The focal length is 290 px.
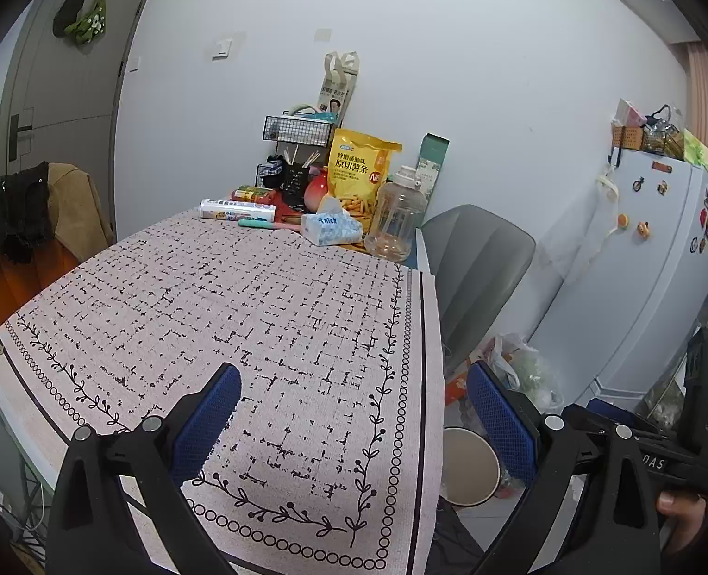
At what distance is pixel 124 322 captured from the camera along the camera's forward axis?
30.2 cm

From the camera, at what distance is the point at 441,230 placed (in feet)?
3.31

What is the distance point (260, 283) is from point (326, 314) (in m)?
0.13

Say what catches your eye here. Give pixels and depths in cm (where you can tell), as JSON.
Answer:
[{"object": "fridge", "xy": [640, 276]}, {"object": "table", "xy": [352, 312], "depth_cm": 47.3}, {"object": "cloth", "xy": [260, 322], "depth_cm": 39.2}, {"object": "brown coat", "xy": [75, 211]}, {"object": "bin", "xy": [468, 470], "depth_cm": 65.8}]

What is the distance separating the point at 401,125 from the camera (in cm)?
93.4

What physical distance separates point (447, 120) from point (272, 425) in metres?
1.08

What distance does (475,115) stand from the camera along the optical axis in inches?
33.77

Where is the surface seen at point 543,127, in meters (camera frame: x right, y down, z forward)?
(0.748, -0.630, 0.805)

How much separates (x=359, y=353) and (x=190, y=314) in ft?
0.82

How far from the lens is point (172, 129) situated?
3.512ft

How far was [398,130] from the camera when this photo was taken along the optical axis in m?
0.95

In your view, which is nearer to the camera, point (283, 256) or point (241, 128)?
point (283, 256)

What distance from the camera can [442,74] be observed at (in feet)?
2.64

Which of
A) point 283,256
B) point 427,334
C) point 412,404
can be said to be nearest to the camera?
point 412,404

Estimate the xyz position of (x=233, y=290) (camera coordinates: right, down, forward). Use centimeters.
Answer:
(-19.7, 0.6, 43.6)

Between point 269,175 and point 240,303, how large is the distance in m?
0.71

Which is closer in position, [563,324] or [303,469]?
[303,469]

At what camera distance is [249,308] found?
1.350ft
